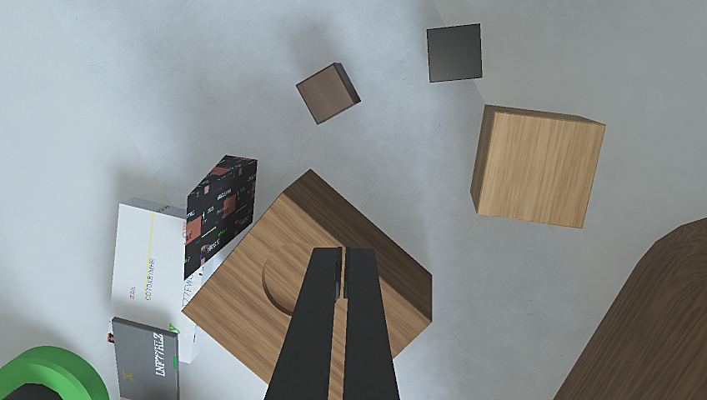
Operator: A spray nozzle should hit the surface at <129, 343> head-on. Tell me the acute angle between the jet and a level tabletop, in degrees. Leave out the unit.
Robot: 74
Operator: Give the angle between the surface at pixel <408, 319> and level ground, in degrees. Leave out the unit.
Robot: 0
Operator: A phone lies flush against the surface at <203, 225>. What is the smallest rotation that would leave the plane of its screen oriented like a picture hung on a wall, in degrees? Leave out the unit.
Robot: 0
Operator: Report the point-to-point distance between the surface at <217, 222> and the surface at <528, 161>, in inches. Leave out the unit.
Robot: 7
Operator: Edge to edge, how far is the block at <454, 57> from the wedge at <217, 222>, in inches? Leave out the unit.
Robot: 5
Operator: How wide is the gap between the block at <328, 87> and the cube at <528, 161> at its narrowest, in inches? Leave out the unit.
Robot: 3
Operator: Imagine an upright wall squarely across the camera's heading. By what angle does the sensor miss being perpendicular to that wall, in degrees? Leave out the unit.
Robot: 16
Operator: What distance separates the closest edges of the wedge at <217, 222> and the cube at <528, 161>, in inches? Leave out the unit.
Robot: 6
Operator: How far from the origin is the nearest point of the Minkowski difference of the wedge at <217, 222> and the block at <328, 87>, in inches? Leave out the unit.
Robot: 2
